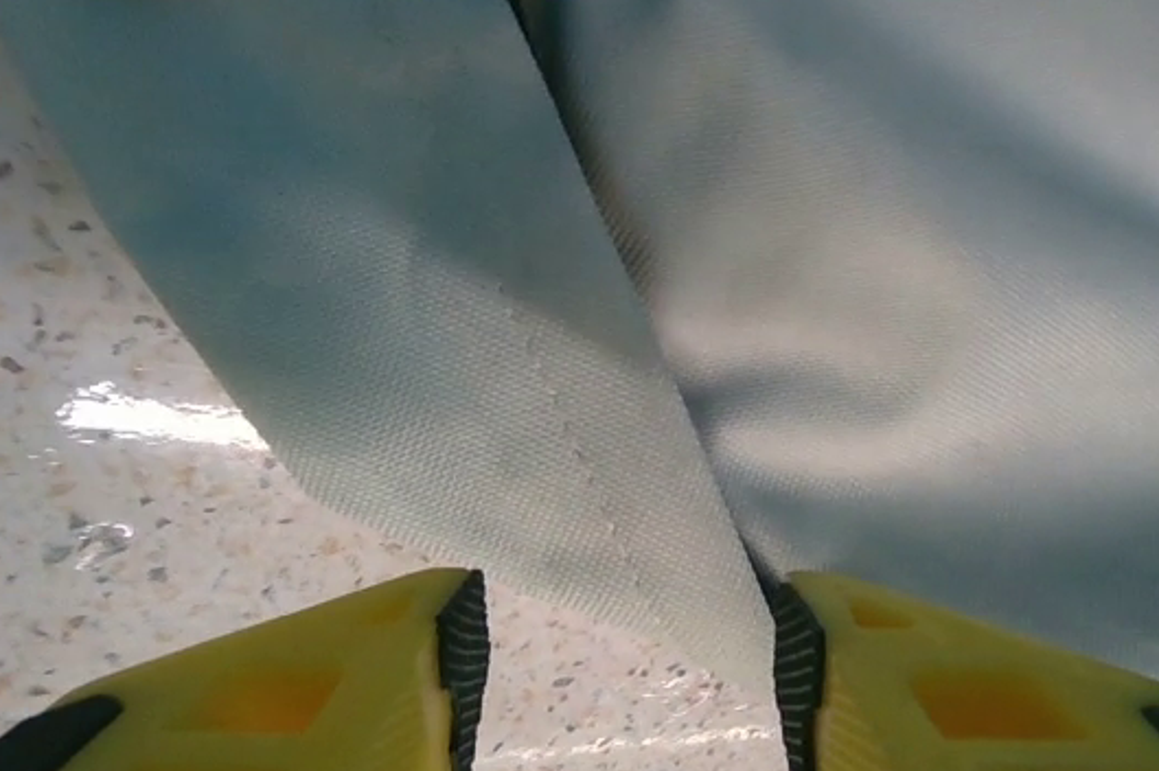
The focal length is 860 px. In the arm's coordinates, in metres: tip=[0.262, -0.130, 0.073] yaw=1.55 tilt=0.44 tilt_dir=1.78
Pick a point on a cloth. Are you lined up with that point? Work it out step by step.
Cloth: pixel (919, 79)
Where the gripper would land: (546, 486)
Offset right in the picture ≈ 0.062 m
Offset up in the picture ≈ 0.049 m
Picture right, in the arm's axes = (cos(yaw), sin(yaw)) = (cos(1.55), sin(1.55)) = (0.021, 1.000)
Picture up, in the arm's axes = (-sin(yaw), cos(yaw)) = (-1.000, 0.021)
Move = offset right * picture right + offset up * picture up = 0.062 * (0.021, 1.000) + 0.049 * (-1.000, 0.021) = (-0.048, 0.063) m
New position = tip + move = (0.262, -0.130) + (-0.048, 0.063) = (0.214, -0.067) m
Distance to move = sqrt((-0.048)^2 + 0.063^2) = 0.079 m
Lined up (within 0.02 m)? 0.079 >= 0.02, so no
